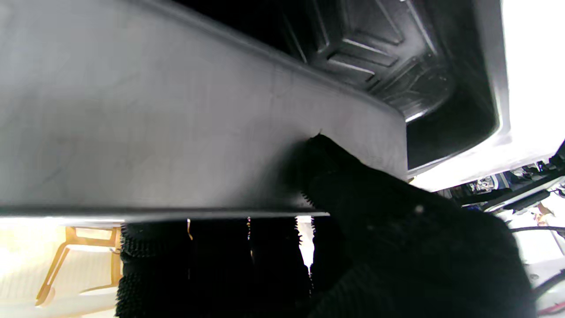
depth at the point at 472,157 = 0.466 m.
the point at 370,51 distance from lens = 0.173 m.
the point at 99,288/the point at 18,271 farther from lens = The point at 99,288.
